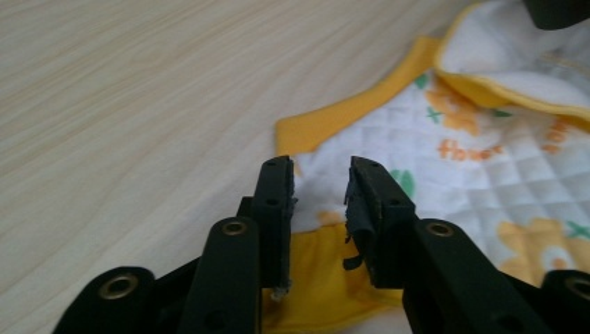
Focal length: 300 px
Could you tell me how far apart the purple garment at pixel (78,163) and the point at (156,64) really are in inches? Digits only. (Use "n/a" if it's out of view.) n/a
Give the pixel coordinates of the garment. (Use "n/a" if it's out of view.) (473,160)
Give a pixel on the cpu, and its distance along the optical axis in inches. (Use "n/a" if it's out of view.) n/a
